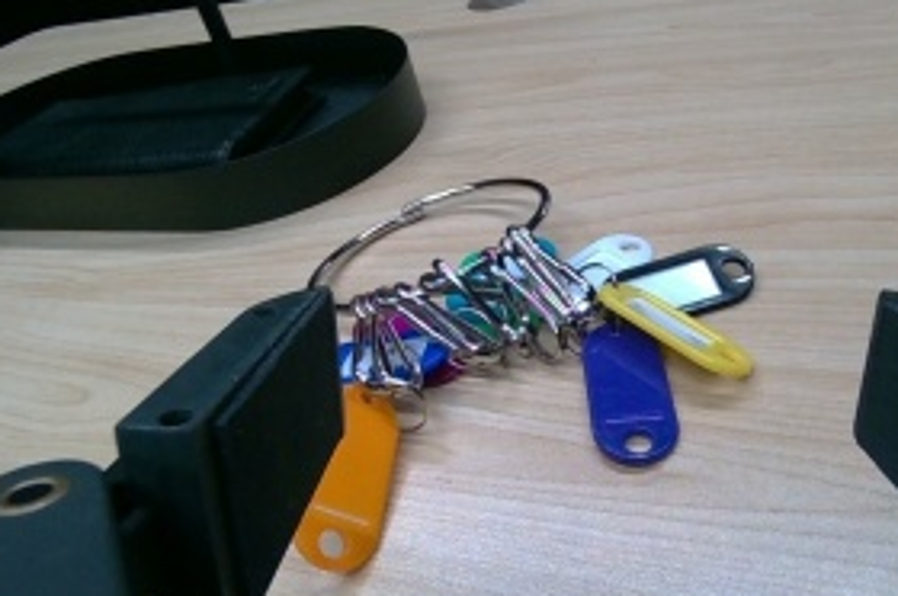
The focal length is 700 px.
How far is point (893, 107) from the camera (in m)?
0.276
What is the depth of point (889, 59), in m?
0.309
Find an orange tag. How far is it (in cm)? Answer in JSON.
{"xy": [341, 527], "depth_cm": 16.1}
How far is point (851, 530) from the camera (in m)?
0.147
